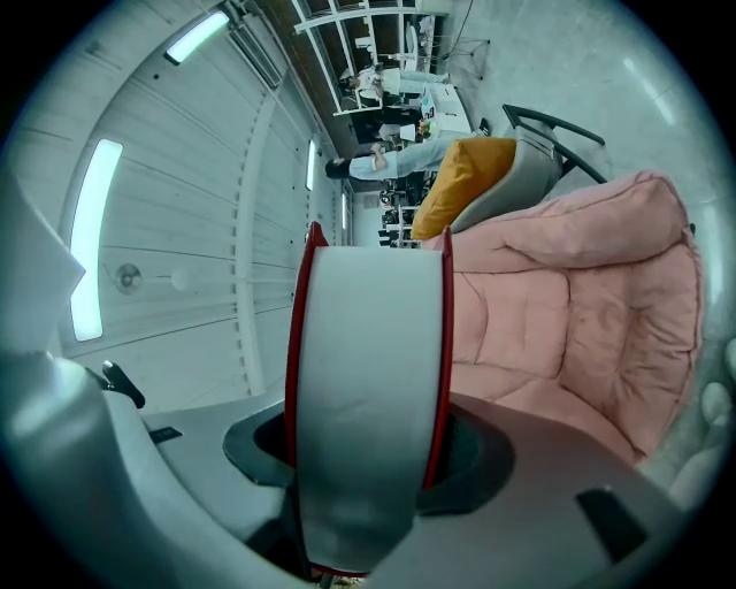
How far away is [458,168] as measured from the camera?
0.316 meters

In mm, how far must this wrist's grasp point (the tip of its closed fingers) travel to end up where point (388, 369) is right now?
49

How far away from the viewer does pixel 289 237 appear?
10.151ft

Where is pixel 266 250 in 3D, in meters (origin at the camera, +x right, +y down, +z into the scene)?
(-1.628, -0.772, 2.461)

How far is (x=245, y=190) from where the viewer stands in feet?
5.884

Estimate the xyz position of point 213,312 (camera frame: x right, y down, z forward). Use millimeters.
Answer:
(-1751, 153, 1559)

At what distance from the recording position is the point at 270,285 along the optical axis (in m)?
2.591

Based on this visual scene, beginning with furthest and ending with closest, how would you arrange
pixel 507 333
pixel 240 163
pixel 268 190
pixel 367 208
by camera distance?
pixel 367 208
pixel 268 190
pixel 240 163
pixel 507 333

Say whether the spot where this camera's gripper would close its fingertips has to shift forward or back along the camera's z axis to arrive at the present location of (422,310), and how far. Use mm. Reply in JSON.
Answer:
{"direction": "back", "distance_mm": 36}

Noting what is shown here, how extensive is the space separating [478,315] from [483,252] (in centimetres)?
23.1

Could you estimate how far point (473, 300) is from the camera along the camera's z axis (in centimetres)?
57.0

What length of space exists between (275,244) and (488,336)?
3146mm

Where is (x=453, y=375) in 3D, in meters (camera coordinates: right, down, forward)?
(0.322, 0.291, 0.585)

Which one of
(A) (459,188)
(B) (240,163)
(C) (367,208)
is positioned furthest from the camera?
(C) (367,208)

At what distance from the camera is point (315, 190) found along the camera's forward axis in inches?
154.24

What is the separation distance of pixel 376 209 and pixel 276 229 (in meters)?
3.329

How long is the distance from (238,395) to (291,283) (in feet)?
6.978

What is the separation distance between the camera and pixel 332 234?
5194mm

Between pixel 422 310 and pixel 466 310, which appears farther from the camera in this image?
pixel 466 310

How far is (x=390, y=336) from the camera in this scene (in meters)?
0.069

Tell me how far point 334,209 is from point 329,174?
382.7 cm

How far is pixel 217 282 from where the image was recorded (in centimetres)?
162.1

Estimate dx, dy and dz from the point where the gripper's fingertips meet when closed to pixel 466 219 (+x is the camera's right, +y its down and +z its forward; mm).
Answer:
(289, -283, 328)

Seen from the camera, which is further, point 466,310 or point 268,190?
point 268,190

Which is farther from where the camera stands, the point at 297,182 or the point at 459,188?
the point at 297,182

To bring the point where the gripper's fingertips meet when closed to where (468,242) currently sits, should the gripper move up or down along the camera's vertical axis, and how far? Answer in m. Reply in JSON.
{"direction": "up", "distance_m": 0.230}

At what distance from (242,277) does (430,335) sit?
94.91 inches
